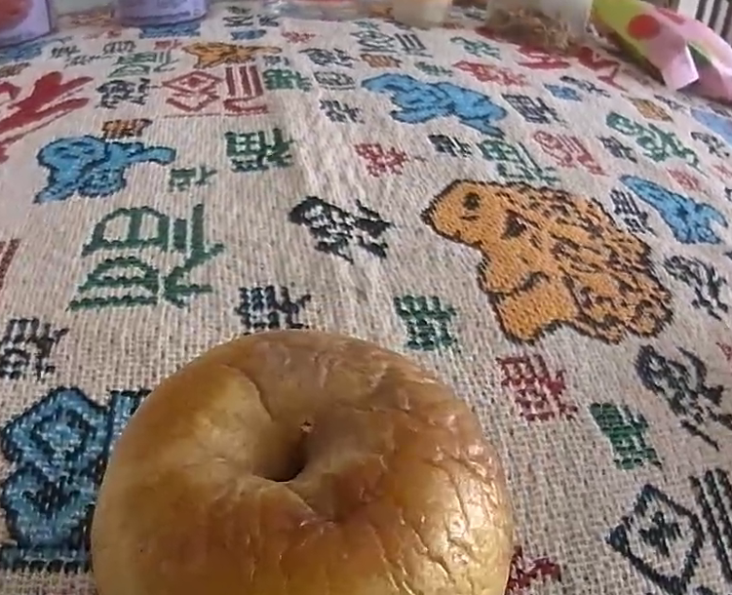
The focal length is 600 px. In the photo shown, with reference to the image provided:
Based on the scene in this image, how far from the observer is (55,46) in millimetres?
350

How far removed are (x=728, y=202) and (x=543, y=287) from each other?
0.179 metres

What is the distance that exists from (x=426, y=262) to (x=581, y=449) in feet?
0.251

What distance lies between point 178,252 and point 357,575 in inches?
5.62

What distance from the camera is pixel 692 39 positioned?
423 mm

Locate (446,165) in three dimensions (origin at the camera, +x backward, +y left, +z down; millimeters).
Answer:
(-248, -35, -56)

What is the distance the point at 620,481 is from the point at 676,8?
2.502 m

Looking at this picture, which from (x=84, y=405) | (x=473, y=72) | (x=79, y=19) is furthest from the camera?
(x=79, y=19)

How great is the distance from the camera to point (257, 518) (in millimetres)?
65

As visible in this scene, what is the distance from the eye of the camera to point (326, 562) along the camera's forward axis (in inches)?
2.44

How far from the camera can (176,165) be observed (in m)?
0.227

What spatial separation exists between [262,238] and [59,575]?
122 mm

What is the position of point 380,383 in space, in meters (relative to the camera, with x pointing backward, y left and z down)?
(-0.084, -0.002, 0.012)

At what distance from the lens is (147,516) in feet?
0.221

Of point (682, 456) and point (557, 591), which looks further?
point (682, 456)

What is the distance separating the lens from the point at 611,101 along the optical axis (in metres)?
0.370

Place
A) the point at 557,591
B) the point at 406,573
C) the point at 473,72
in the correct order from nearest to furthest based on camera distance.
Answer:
1. the point at 406,573
2. the point at 557,591
3. the point at 473,72

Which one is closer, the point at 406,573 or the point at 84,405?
the point at 406,573

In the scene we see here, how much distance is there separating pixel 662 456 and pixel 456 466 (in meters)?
0.103

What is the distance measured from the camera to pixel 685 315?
0.199 metres

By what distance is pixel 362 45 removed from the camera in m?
0.371

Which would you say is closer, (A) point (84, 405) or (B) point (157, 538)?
(B) point (157, 538)

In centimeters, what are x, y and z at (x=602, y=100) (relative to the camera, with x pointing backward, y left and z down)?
(-36.6, -15.9, -13.6)
